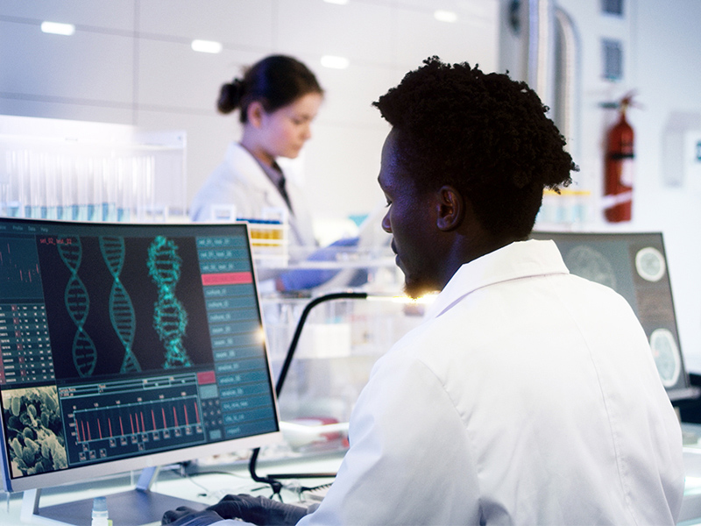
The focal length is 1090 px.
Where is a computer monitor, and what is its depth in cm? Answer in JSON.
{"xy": [634, 286], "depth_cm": 231.4}
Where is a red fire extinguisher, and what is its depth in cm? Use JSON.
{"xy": [619, 167], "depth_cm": 405.5}
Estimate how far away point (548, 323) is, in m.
1.498
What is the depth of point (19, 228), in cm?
174.1
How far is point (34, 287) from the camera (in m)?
1.734
